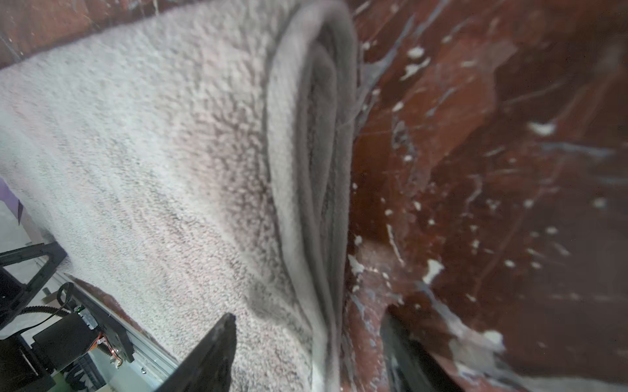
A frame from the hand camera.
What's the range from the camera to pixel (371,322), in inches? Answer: 4.0 in, roughly.
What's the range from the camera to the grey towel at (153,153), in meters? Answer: Roughly 0.085 m.
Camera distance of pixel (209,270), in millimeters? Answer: Roughly 112 mm.
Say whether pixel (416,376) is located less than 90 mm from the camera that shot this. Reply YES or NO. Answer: YES
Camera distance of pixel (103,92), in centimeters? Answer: I'd estimate 8.5 cm.
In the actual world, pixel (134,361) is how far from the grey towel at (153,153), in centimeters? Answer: About 44.1 cm.
